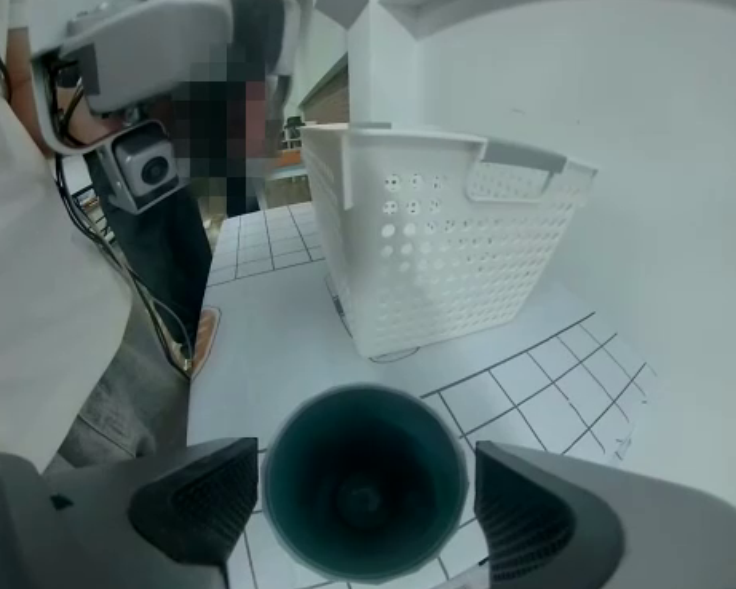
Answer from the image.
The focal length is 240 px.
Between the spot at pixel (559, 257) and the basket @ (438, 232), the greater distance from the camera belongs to the spot at pixel (559, 257).
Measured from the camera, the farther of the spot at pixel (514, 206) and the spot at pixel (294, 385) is the spot at pixel (294, 385).
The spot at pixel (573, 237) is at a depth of 14.4 inches.
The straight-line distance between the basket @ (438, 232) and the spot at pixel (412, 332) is 4.6 inches.
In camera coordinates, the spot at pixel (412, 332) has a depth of 9.8 inches.
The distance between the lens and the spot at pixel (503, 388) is 9.0 inches.
